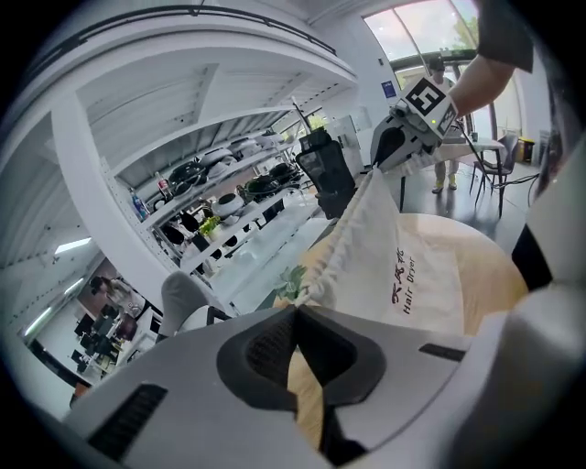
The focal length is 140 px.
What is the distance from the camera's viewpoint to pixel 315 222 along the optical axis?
242.2 centimetres

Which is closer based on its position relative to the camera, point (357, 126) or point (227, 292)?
point (227, 292)

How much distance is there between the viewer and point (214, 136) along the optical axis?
1.09m

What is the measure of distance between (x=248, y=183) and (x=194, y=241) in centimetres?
86.9

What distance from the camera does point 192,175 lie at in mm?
816

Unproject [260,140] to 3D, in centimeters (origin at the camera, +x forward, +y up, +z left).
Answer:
(126.9, 101.3, 36.9)

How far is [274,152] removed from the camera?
1234 mm

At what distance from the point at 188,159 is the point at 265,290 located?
173.9 centimetres

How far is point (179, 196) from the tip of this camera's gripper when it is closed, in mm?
1035

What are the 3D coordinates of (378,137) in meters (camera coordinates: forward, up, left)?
(0.221, 0.201, -0.168)

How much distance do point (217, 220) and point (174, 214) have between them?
0.59 metres

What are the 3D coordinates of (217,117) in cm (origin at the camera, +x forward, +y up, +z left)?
(81.4, 94.7, 62.1)

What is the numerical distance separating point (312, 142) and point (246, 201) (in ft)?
2.99

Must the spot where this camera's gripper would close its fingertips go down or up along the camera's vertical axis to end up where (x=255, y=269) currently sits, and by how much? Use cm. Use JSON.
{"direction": "down", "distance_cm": 26.6}

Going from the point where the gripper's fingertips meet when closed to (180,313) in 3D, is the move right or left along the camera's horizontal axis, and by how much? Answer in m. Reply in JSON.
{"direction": "left", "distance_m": 0.735}

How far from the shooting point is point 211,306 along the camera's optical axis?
0.56 m

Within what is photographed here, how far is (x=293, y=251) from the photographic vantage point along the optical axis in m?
2.00

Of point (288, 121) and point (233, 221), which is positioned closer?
point (233, 221)

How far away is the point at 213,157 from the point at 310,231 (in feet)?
5.51

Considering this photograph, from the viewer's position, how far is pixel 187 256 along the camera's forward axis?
106.7 cm

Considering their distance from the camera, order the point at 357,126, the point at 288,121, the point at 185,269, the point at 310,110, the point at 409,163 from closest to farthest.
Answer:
the point at 185,269 → the point at 409,163 → the point at 357,126 → the point at 310,110 → the point at 288,121

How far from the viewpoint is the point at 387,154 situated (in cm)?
22.5

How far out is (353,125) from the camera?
3.19 meters

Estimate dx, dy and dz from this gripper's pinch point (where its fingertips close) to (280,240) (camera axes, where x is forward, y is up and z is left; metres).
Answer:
(1.368, 0.011, 0.168)

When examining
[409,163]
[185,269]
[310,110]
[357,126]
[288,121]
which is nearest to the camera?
[185,269]

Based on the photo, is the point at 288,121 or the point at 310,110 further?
the point at 288,121

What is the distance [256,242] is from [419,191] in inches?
94.77
